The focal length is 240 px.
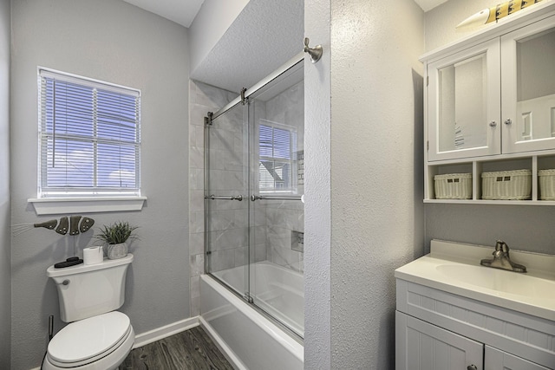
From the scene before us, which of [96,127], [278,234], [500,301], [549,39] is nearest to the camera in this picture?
[500,301]

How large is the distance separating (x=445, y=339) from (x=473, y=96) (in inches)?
44.2

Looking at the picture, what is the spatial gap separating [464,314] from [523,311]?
18cm

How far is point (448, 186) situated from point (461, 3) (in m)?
1.05

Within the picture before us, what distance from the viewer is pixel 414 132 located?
1.40 metres

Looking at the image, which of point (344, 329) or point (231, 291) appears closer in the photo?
point (344, 329)

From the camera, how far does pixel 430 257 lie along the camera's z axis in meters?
1.41

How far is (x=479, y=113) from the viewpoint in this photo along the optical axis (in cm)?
119

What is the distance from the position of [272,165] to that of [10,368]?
2.13 metres

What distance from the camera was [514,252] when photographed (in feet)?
3.98

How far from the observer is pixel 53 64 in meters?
1.66

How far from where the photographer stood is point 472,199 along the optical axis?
1.23 meters

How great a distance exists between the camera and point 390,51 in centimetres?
123

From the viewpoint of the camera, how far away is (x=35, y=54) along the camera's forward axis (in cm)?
160

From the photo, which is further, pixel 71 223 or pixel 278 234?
pixel 278 234

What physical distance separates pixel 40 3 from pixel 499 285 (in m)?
3.13

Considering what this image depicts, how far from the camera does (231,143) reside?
2.19m

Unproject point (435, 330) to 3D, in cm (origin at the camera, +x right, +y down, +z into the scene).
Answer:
(66, 61, 102)

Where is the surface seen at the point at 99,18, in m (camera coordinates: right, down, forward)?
(-1.33, -1.24, 1.83)

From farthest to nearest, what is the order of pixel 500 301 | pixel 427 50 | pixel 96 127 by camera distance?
1. pixel 96 127
2. pixel 427 50
3. pixel 500 301

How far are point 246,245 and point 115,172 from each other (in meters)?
1.19

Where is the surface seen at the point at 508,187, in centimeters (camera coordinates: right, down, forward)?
(106, 1, 112)
